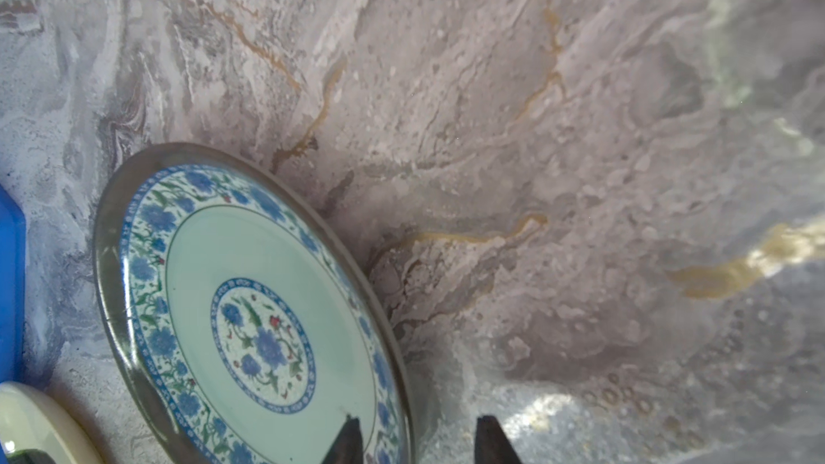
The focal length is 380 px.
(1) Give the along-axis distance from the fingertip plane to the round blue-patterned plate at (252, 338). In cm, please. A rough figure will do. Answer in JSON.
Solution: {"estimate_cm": 5}
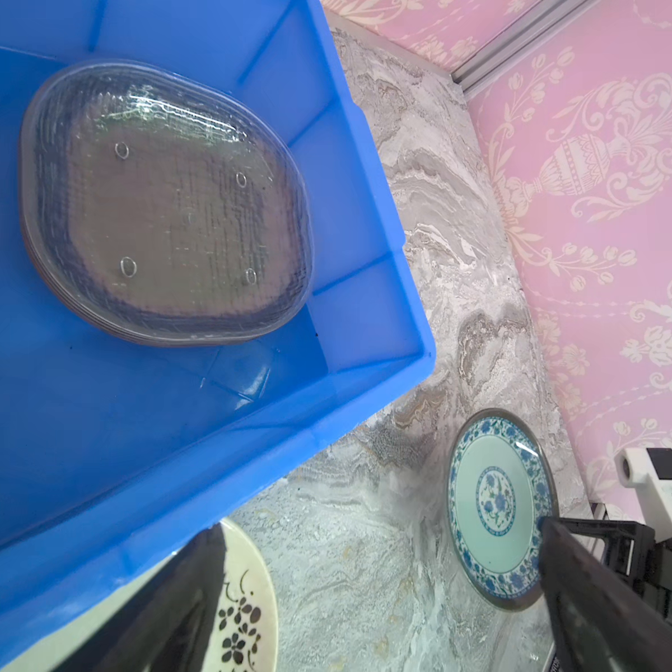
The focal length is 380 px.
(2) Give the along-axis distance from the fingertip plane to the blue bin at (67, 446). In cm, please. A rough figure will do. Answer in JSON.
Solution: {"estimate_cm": 7}
